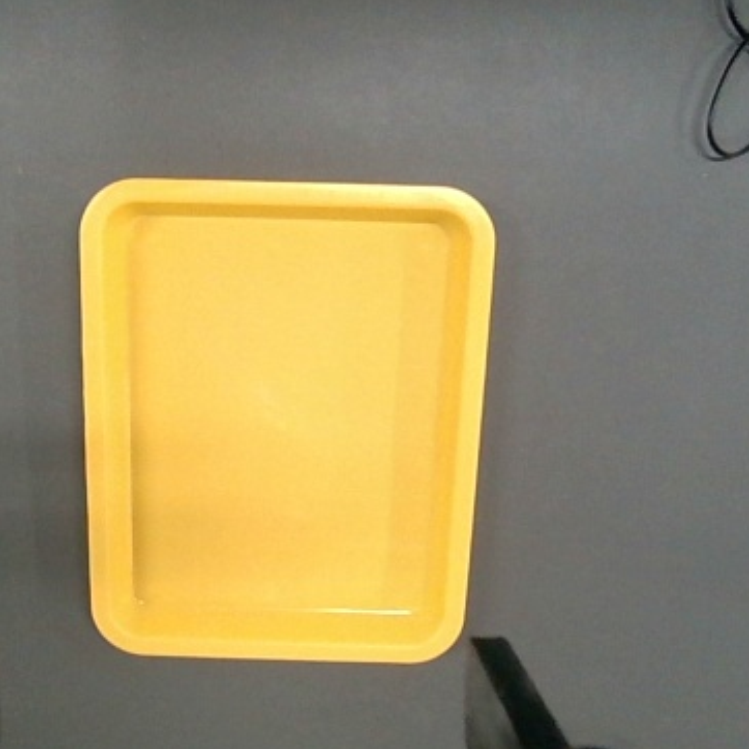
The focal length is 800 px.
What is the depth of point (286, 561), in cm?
58.6
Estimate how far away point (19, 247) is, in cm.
54.4
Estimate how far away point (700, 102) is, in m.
0.512
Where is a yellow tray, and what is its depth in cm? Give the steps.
Position in the image: (288, 334)
Opposite edges: (277, 656), (289, 184)
Size in the image = √((289 - 277)² + (656 - 184)²) = 472 px
True size ≈ 33.1 cm
Distance = focal length · true size / size in the image = 800 · 33.1 / 472 = 56.1 cm
